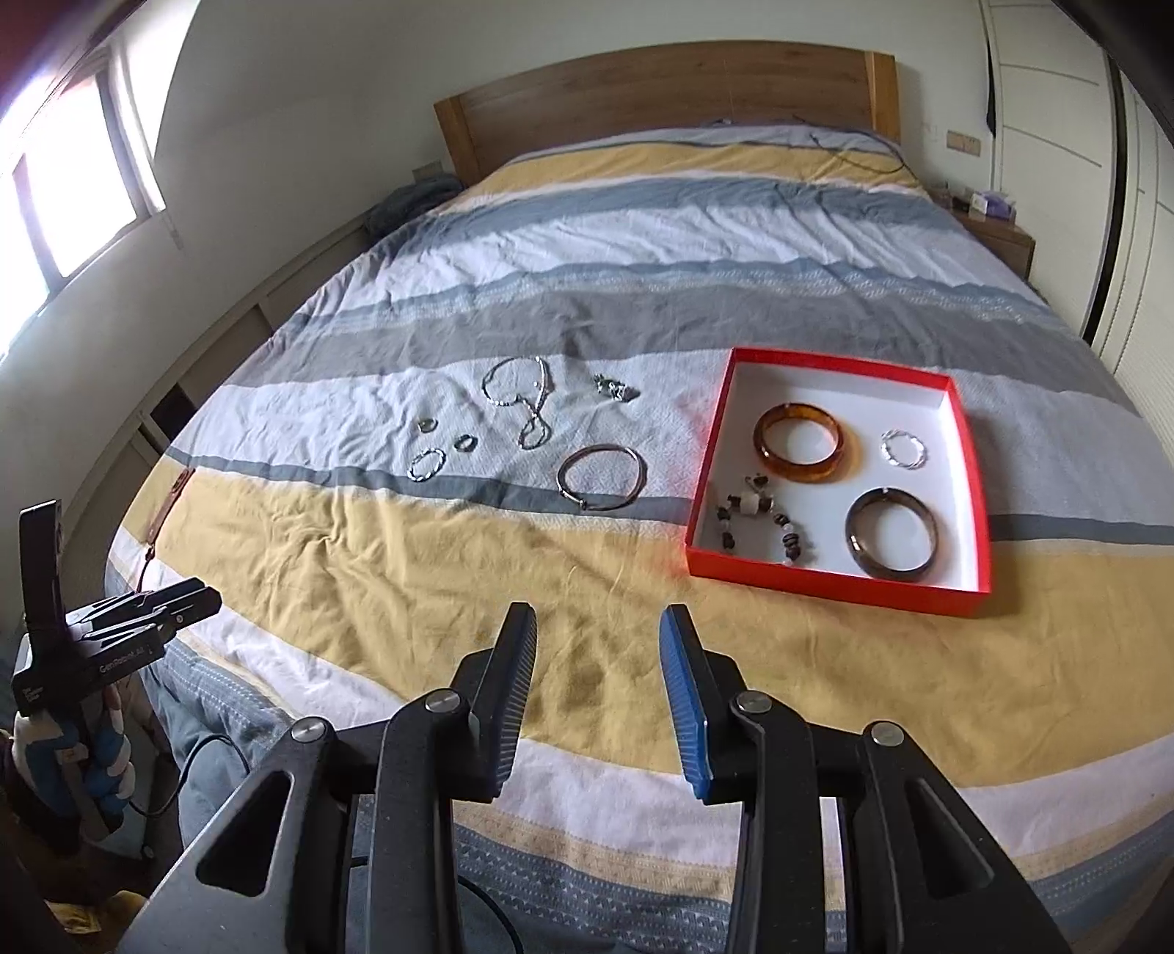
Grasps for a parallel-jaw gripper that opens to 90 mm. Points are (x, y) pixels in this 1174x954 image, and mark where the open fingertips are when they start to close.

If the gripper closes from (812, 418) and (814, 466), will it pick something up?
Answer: No

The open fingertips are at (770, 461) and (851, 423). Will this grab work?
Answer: No

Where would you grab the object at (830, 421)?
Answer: [[762, 411], [845, 462]]

